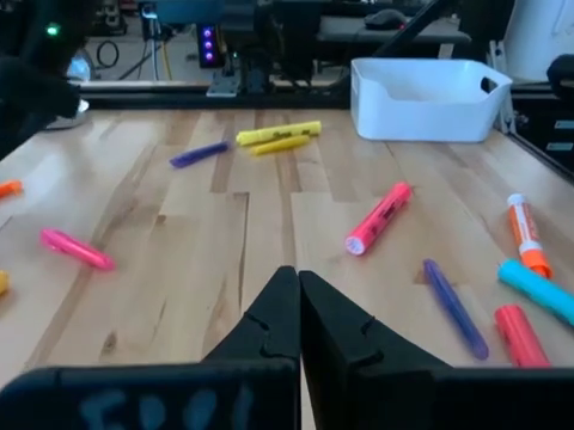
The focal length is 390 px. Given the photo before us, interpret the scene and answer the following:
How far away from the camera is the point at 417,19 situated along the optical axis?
0.588 meters

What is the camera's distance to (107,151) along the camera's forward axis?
0.484m

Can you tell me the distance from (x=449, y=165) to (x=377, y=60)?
0.700 ft

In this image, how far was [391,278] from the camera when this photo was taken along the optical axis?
0.303 metres

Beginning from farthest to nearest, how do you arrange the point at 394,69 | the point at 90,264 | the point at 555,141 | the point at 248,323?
the point at 555,141 > the point at 394,69 > the point at 90,264 > the point at 248,323

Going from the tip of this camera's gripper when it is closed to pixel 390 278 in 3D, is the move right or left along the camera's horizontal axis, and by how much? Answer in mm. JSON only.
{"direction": "right", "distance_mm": 75}

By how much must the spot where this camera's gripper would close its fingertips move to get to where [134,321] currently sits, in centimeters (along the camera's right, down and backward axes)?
(-10.8, 5.3, -14.6)

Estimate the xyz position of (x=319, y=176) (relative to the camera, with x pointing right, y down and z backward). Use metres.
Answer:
(0.036, -0.044, -0.443)

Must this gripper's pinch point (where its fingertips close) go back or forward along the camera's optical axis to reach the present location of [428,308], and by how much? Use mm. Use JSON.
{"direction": "forward", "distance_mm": 168}

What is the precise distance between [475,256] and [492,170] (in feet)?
0.591

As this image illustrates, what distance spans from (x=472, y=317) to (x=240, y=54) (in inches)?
20.44

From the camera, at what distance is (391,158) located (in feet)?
1.597

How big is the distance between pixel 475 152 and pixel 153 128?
1.433 feet

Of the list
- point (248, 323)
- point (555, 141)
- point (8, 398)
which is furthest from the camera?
point (555, 141)

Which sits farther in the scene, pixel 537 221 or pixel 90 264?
pixel 537 221

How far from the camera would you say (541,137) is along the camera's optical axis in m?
0.680

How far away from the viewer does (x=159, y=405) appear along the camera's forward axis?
0.117ft

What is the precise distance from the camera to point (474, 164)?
1.569 feet

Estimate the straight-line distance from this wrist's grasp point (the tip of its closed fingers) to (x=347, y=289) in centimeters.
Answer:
18.9

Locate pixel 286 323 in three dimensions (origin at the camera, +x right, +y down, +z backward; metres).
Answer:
(0.000, 0.020, -0.073)

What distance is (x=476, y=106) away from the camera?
501mm

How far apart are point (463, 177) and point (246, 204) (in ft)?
0.817

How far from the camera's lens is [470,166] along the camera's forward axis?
1.548 ft

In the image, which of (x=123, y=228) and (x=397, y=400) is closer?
(x=397, y=400)

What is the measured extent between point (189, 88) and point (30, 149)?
28.0 centimetres

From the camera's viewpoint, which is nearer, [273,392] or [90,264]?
[273,392]

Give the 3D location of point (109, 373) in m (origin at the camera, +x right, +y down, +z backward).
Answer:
(-0.016, 0.015, -0.035)
